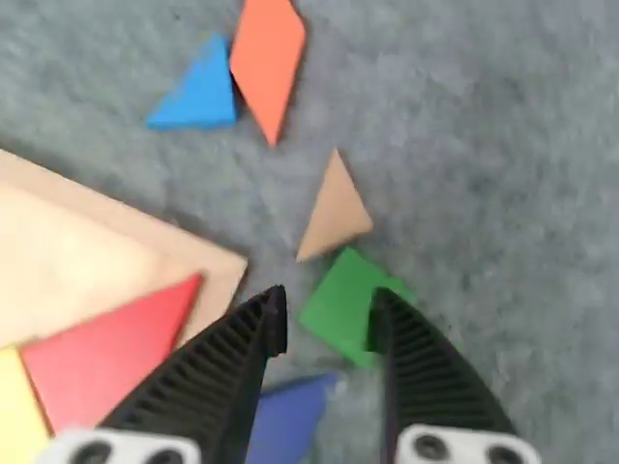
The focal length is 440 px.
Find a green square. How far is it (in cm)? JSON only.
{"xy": [341, 306], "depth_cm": 18.1}
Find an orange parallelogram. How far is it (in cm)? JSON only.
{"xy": [267, 61], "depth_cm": 18.3}
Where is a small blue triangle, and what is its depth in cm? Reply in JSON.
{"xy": [201, 93], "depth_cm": 18.1}
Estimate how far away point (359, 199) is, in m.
0.18
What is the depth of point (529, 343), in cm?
20.1
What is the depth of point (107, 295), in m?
0.18
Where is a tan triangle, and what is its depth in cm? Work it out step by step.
Pixel: (333, 211)
Edges: (314, 204), (373, 223)
Apparent span = √((373 − 314)² + (223 − 204)²) = 62 px
Real span ≈ 2.6 cm
Depth = focal length × real span / apparent span = 440 × 2.6 / 62 = 18.5 cm
